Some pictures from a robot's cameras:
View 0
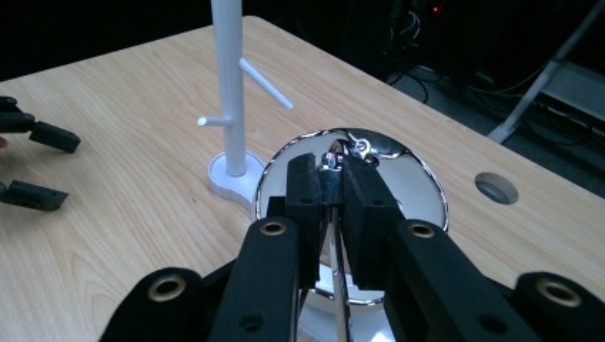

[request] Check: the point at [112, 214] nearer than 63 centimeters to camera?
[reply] yes
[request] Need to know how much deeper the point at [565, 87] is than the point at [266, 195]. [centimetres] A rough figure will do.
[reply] ~106 centimeters
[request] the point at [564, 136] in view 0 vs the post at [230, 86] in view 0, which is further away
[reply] the point at [564, 136] in view 0
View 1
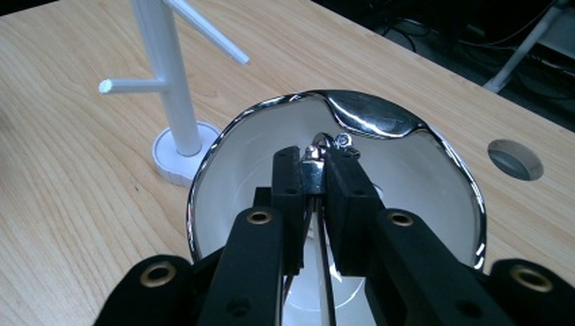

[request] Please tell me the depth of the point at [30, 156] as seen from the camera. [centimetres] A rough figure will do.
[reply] ~24 centimeters
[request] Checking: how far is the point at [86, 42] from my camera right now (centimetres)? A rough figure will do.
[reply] ~34 centimeters
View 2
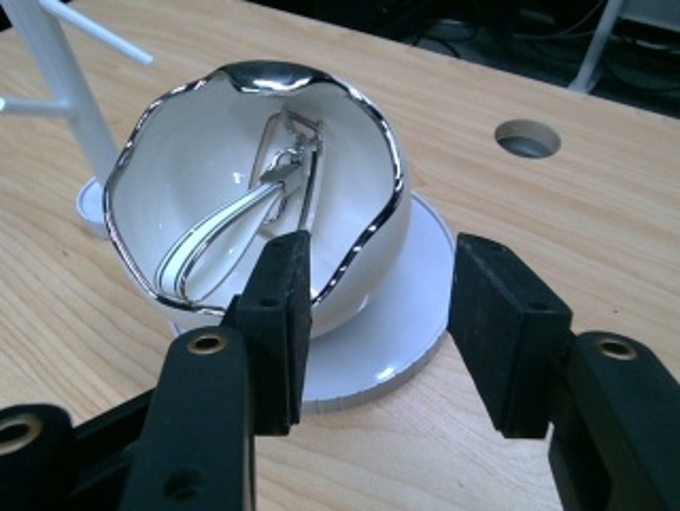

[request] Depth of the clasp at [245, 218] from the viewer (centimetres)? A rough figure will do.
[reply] ~21 centimeters
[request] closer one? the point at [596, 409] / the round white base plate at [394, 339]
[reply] the point at [596, 409]
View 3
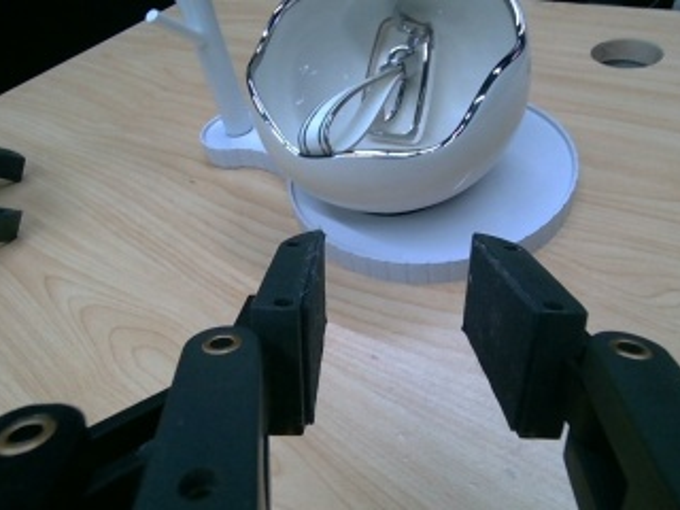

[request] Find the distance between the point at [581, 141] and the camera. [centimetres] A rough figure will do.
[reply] ~28 centimeters
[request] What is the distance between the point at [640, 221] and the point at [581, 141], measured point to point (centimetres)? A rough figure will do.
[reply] ~7 centimeters
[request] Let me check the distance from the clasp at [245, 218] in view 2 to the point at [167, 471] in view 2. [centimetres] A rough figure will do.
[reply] ~17 centimeters
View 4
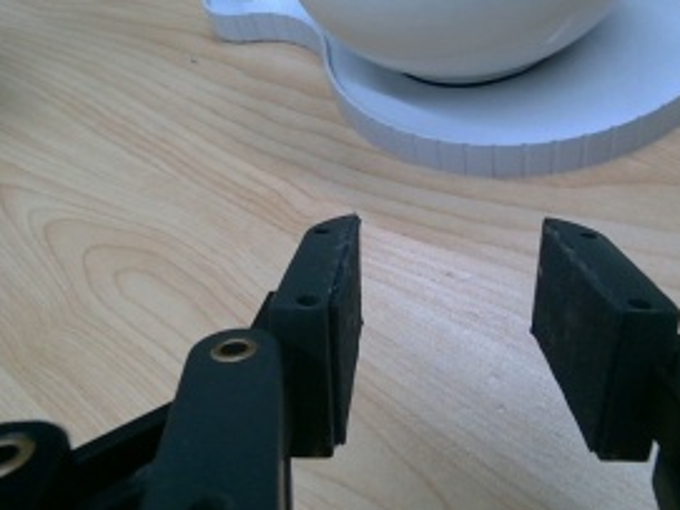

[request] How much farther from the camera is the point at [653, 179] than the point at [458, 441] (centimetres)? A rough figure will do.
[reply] ~3 centimeters
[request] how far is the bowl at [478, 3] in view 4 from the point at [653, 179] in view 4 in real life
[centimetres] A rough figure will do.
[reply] ~8 centimeters
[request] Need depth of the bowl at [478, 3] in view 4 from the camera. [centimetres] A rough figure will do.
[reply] ~15 centimeters
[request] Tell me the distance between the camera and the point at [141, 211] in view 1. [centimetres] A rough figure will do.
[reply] ~22 centimeters
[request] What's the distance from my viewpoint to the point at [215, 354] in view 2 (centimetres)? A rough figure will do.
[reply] ~7 centimeters
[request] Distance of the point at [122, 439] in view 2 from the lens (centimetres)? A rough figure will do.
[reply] ~7 centimeters
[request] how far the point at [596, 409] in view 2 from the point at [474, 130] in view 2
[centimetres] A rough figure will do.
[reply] ~33 centimeters
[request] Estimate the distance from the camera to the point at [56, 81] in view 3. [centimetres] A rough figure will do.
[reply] ~50 centimeters
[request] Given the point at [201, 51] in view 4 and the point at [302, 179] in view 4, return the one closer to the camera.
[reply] the point at [302, 179] in view 4
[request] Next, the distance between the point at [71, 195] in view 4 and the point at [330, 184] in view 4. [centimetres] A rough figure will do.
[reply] ~12 centimeters
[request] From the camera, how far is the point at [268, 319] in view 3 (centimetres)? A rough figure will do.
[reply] ~7 centimeters
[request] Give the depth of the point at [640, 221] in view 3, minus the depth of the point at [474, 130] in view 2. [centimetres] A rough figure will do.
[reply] -13 centimeters
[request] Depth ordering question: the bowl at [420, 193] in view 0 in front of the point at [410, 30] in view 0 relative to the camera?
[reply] yes
